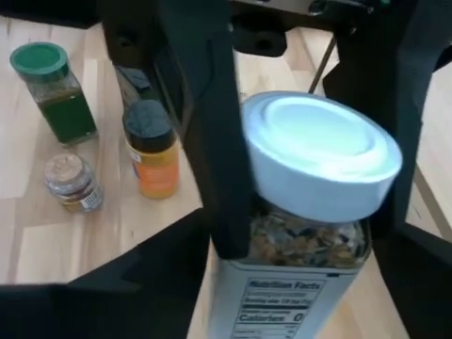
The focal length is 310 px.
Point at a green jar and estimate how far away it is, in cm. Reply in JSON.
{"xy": [40, 57], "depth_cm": 28.1}
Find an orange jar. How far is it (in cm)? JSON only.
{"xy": [153, 145], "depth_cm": 26.3}
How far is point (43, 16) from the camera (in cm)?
9.5
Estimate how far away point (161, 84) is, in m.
0.09
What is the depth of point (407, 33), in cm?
8.9
